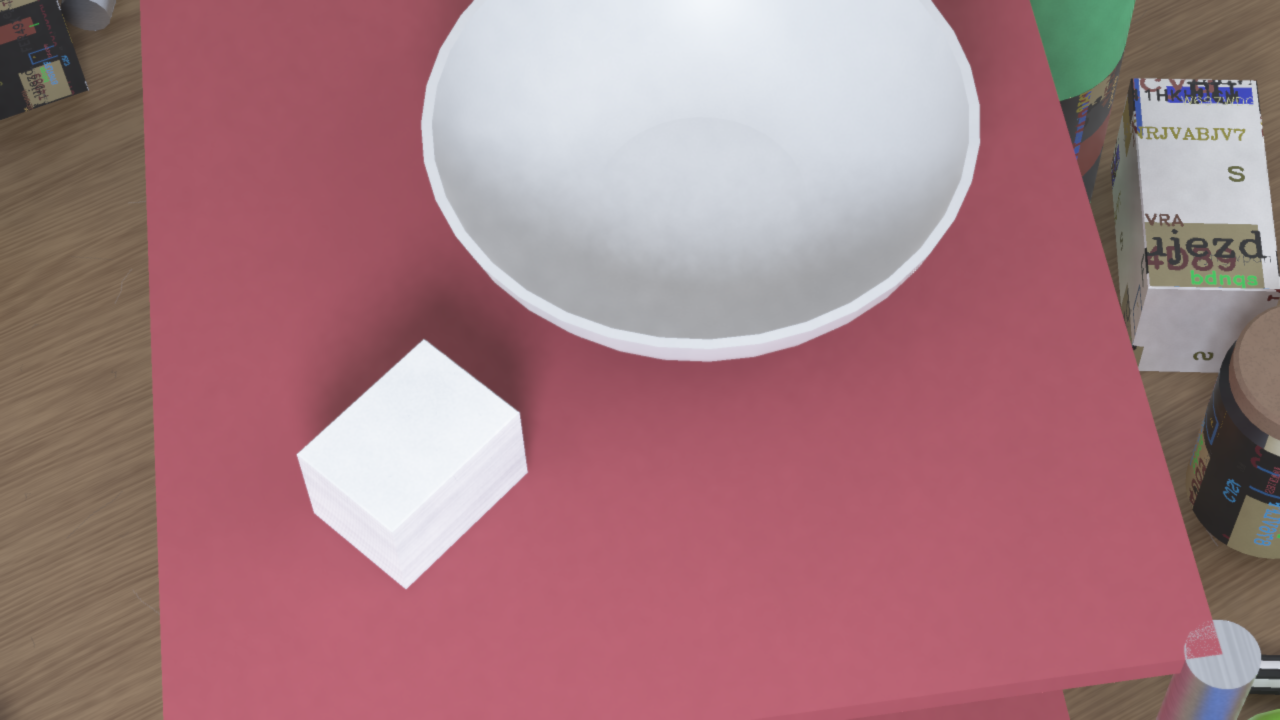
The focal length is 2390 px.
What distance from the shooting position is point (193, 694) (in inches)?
25.17

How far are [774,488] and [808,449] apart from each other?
1.6 cm

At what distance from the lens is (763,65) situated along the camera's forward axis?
0.736 m

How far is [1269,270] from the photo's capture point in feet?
3.616

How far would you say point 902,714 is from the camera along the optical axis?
2.771 feet

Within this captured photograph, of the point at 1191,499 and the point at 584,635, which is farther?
the point at 1191,499

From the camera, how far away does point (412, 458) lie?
637 millimetres

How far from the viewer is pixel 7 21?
1.207 meters

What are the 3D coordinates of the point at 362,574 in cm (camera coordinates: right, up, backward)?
(-7.6, -5.9, -65.7)

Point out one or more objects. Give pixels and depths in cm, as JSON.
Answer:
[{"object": "box", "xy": [1192, 220], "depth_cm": 111.9}]

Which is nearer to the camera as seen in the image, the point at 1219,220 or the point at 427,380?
the point at 427,380

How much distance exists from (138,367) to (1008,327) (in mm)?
599

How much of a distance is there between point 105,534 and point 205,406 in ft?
1.521

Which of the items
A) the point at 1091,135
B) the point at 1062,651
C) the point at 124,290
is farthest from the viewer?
the point at 124,290

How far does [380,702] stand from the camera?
637 millimetres

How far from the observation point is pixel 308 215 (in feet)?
2.372

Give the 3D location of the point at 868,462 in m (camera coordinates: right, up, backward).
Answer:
(0.064, -0.029, -0.672)

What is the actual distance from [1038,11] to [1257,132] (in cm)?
19.5
